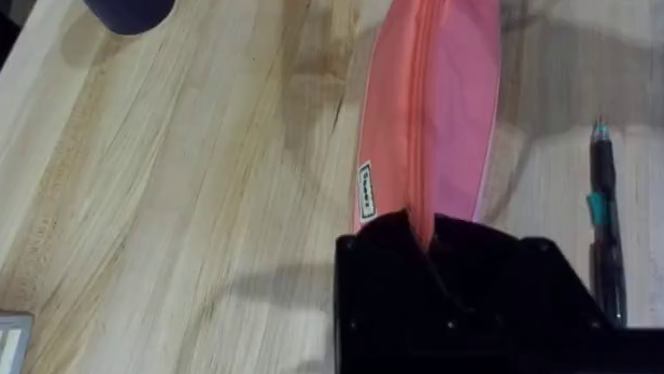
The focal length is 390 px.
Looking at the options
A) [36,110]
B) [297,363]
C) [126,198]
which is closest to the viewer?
[297,363]

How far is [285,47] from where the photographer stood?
33.8 cm

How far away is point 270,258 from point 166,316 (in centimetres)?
8.5

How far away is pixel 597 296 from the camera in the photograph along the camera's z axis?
25.6 centimetres

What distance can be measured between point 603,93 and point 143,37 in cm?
38.7

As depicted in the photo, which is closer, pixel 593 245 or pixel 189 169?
pixel 593 245

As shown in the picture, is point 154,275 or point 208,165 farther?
point 208,165

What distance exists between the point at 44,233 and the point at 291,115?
0.215m

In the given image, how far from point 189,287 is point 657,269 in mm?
319

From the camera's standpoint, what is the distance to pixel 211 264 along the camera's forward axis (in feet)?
0.940

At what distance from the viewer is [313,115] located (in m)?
0.316

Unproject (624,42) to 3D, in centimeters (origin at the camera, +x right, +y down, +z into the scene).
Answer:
(23.1, -11.4, 31.3)

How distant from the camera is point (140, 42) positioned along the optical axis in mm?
354

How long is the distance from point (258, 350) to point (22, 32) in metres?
0.370

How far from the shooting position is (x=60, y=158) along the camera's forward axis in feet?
1.063

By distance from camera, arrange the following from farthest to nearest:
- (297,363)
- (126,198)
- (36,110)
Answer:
1. (36,110)
2. (126,198)
3. (297,363)

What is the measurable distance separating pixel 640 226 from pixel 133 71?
0.414 metres

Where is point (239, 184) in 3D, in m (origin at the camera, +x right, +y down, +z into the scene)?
(-0.072, -0.002, 0.304)

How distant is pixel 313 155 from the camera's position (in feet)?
1.003

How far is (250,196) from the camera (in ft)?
0.985

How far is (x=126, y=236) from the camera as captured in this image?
11.77 inches

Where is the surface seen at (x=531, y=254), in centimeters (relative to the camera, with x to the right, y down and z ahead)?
(6.6, 2.3, 13.1)

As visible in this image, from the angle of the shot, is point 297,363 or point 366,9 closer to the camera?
point 297,363
